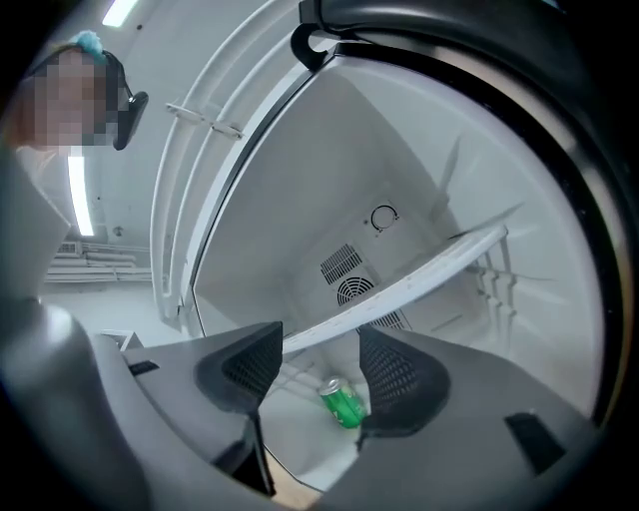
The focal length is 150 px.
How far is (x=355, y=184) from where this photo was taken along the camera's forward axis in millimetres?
201

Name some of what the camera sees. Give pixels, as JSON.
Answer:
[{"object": "green can", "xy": [343, 403]}]

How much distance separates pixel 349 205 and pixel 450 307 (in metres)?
0.23

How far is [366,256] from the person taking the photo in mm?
262

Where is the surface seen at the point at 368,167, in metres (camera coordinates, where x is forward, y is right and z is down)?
(0.177, 0.064, -0.110)

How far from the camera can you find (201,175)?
69.1 centimetres

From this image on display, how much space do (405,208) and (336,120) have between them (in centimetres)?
17.6

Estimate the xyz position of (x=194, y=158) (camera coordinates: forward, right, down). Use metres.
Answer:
(0.623, -0.713, -0.531)

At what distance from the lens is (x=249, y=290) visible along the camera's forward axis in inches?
12.07

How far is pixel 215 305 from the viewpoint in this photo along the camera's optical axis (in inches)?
9.40

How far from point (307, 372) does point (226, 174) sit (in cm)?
107.5

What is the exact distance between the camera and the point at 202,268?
0.634 ft

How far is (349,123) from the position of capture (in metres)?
0.11

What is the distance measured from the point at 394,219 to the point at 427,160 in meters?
0.16

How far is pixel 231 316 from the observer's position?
0.814 ft

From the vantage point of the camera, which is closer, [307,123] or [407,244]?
[307,123]

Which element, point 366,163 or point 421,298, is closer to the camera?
point 366,163

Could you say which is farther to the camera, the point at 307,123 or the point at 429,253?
the point at 429,253
